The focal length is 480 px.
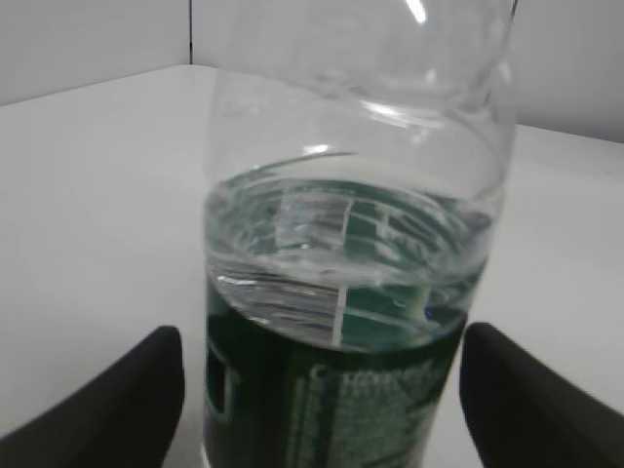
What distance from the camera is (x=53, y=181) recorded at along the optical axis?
0.323m

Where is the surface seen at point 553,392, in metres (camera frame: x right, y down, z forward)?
(0.043, 0.031, 0.086)

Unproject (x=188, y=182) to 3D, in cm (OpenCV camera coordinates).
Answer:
(-8.9, -2.6, 34.6)

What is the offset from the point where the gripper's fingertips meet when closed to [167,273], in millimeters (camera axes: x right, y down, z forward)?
(-76, -7, 124)

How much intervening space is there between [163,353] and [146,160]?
0.297 m

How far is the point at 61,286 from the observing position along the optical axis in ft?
0.746

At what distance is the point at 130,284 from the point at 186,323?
4.2cm

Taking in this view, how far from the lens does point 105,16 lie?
1.733 ft

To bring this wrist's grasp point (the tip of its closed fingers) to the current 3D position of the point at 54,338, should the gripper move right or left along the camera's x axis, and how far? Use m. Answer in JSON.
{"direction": "left", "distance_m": 0.108}

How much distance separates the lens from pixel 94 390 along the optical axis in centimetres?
8.8

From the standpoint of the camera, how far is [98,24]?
1.716 feet

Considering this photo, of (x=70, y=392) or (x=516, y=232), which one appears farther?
(x=516, y=232)

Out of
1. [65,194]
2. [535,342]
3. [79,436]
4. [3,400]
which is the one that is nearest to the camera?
[79,436]

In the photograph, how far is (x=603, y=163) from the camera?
1.616ft

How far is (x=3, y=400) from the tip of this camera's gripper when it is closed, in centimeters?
12.3

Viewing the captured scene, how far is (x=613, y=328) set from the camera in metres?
0.242

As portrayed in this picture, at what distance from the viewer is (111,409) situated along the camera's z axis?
0.082 metres

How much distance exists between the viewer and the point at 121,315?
0.213 m

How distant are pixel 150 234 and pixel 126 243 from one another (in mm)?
15

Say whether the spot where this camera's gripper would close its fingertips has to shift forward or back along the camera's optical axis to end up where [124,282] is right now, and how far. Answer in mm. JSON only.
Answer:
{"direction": "forward", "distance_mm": 115}

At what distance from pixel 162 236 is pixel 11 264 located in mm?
74

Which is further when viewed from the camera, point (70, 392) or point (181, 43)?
point (181, 43)

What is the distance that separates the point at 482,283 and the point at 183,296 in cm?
15.8

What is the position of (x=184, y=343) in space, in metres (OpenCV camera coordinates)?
(-0.053, 0.053, 0.202)

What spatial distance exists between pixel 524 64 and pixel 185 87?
1.329 feet

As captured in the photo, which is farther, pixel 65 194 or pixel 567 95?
pixel 567 95

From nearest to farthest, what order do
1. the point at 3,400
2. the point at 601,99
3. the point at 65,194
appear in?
the point at 3,400
the point at 65,194
the point at 601,99
